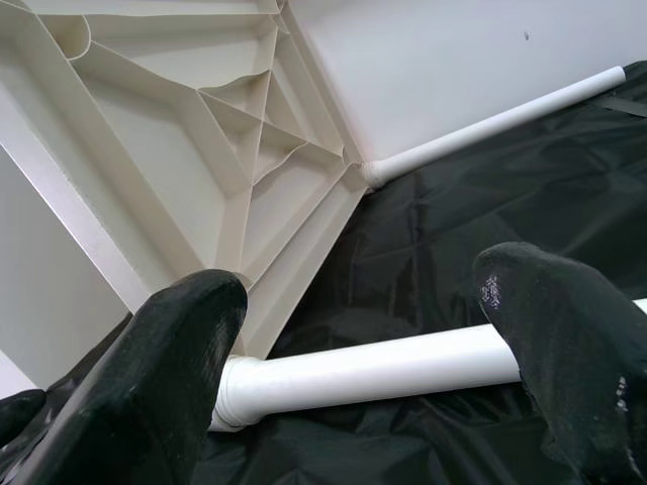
* **lens-to-point (458, 159) distance (mm):** 674
* **lens-to-ribbed underside seen at (203, 152) distance (mm):** 420
* **lens-to-point (549, 257) distance (mm):** 80
* **lens-to-point (234, 83) distance (mm):** 477
* **lens-to-point (178, 351) distance (mm):** 68
* **lens-to-point (511, 422) distance (mm):** 228
